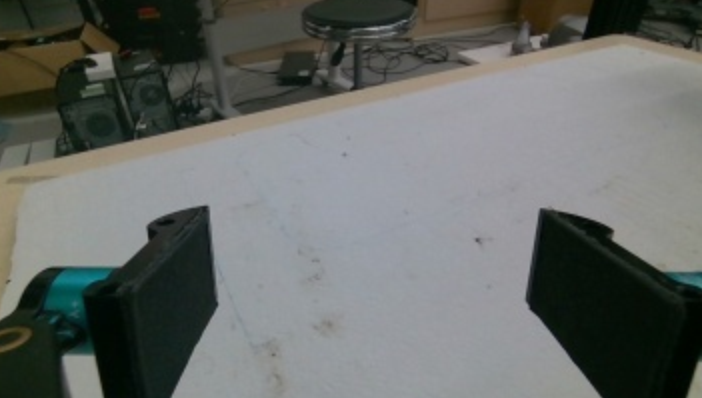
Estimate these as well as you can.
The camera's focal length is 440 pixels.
Prompt: Estimate depth: the spot at pixel (635, 363).
Response: 0.071 m

Prompt: Which one is farther, camera-wise: the spot at pixel (697, 353) or the spot at pixel (111, 73)?
Response: The spot at pixel (111, 73)

Prompt: Distance of the spot at pixel (285, 339) from the lens?
Response: 0.245 m

Prompt: Can you tell how far the spot at pixel (511, 289) is from the camera?
Response: 0.275 m

Prompt: dist the spot at pixel (697, 353) to the spot at pixel (41, 151)?
Response: 1.811 m

Prompt: how far apart the spot at pixel (635, 363) and the spot at pixel (511, 289)
Response: 0.213 m

Prompt: how far away is the spot at pixel (137, 109) from the spot at pixel (111, 73)
Response: 0.172 m

